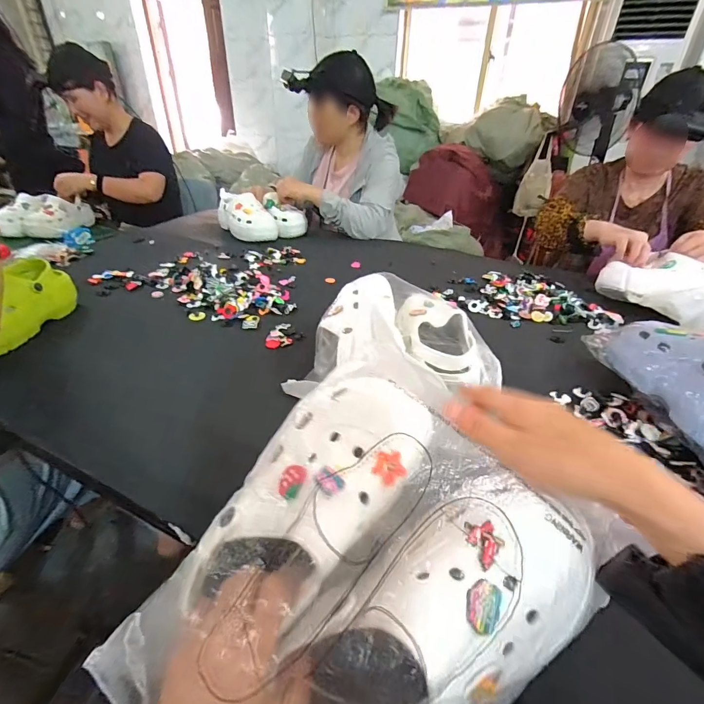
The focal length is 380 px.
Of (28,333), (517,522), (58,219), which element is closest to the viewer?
(517,522)

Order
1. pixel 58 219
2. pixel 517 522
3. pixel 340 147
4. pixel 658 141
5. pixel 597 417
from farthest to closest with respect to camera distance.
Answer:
pixel 58 219 → pixel 340 147 → pixel 658 141 → pixel 597 417 → pixel 517 522

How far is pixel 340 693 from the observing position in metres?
0.246

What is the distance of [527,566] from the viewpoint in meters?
0.241

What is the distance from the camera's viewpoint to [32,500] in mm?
640

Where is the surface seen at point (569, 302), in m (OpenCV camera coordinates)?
(0.460, -0.105, 0.803)

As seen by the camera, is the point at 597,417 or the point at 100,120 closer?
the point at 597,417

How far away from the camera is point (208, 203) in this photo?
1.966 m

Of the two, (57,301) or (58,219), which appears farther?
(58,219)

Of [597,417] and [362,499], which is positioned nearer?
[362,499]

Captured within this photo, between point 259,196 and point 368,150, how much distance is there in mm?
385

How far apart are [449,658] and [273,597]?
4.59 inches

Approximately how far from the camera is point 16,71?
4.980 feet

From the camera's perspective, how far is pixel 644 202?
1.074m

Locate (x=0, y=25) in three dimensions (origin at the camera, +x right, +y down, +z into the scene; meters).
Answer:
(-1.356, -1.258, 1.463)

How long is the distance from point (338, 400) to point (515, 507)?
0.150m

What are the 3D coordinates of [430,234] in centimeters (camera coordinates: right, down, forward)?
(39.2, -58.4, 189.4)

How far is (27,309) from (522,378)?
0.845 metres

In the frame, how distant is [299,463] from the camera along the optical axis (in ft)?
0.979

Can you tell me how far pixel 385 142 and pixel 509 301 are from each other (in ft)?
2.390

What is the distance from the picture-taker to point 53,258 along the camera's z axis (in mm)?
944

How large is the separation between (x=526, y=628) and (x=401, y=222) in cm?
220.3

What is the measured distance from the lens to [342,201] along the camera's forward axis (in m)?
1.103
